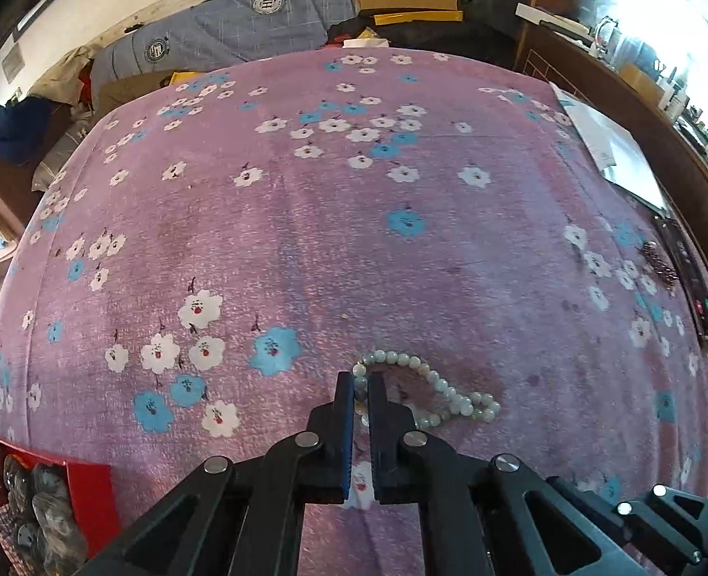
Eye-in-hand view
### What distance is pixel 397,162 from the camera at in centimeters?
20.0 cm

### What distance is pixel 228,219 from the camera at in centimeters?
17.5 cm

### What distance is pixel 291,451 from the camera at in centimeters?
7.2 cm

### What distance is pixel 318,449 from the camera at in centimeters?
7.3 cm

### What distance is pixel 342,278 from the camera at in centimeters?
15.5 cm

